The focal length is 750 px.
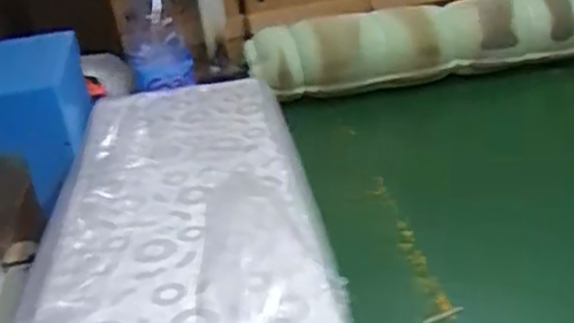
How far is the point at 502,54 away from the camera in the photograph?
1.455 metres

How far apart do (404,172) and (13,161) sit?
63.3cm

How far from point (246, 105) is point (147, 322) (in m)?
0.527

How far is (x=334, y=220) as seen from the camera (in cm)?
104.4

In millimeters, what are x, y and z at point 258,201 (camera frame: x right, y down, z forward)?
(-35, 49, 915)

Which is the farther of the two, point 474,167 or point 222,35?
point 222,35

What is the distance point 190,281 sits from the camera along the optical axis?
0.790m

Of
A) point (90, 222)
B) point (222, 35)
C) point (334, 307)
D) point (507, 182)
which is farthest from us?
point (222, 35)

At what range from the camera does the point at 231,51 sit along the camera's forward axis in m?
1.415

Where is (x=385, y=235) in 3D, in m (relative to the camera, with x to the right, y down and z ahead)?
(0.129, 0.096, 0.981)

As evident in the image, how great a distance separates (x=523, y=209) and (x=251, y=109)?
446mm

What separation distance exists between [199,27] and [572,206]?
71.8cm

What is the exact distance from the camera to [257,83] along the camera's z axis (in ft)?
4.113

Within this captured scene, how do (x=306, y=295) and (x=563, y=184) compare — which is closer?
(x=306, y=295)

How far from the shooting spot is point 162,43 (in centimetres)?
126.3

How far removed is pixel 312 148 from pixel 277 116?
0.290 metres

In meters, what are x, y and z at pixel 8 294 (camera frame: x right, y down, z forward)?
(-0.380, 0.182, 1.043)

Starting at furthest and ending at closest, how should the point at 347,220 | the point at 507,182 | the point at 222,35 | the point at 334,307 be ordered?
the point at 222,35
the point at 507,182
the point at 347,220
the point at 334,307

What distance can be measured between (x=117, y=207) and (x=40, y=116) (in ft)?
0.867

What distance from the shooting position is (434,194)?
48.40 inches

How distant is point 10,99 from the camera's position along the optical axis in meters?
1.152

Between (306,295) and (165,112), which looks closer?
(306,295)

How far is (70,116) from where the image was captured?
43.73 inches
